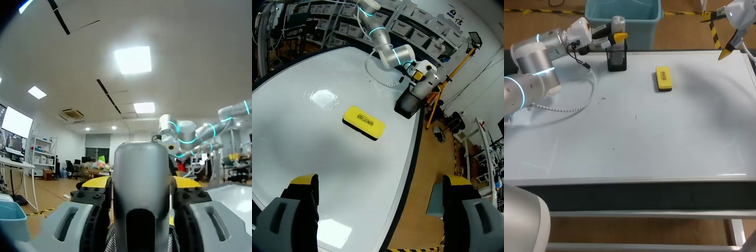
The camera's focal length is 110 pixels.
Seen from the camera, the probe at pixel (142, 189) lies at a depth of 7 cm.
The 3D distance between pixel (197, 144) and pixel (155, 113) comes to 325 cm.
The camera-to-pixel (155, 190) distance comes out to 7 cm.
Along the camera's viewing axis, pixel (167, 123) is 54 cm out.
